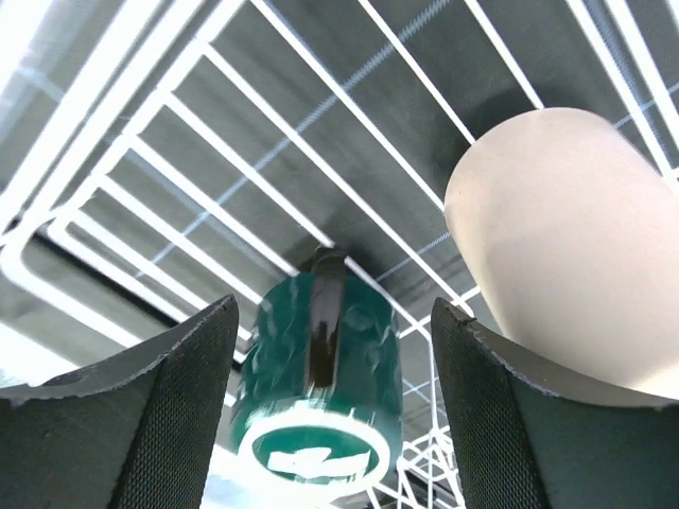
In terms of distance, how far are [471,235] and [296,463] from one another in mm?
132

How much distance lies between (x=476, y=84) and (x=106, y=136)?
0.629ft

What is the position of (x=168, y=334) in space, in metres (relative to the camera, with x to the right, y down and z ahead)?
(-0.044, 0.021, 0.106)

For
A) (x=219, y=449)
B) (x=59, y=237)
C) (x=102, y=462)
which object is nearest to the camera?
(x=102, y=462)

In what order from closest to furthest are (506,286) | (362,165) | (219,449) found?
(506,286), (362,165), (219,449)

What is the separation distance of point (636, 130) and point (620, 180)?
95 mm

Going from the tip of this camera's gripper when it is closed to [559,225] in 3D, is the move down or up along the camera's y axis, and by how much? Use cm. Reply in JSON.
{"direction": "up", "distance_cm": 2.8}

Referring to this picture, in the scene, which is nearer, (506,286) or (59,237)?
(506,286)

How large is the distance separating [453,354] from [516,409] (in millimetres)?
41

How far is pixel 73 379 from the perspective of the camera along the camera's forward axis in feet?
0.25

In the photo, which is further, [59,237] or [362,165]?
[59,237]

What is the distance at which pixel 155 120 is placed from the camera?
21.2cm

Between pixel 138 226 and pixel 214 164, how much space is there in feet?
0.22

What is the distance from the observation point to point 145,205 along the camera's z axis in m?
0.24

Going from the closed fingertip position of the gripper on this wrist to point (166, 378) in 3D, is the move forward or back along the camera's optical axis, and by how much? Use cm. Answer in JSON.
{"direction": "back", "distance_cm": 6.3}

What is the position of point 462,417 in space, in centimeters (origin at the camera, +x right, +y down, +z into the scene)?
(3.2, 4.3, 11.0)

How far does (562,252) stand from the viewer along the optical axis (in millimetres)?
132

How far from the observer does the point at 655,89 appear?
198 millimetres

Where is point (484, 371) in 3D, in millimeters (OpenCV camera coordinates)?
(32, 27, 93)

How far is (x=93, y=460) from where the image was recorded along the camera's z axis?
0.06m

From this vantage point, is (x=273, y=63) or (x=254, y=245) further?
(x=254, y=245)

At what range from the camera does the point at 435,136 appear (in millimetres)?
215

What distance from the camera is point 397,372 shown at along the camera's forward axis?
218 mm

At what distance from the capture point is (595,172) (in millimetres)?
147

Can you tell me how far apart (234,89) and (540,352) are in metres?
0.18

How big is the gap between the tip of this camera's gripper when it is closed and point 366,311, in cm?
7.8

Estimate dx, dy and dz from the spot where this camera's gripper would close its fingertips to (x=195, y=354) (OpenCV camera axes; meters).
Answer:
(-0.034, 0.007, -0.045)
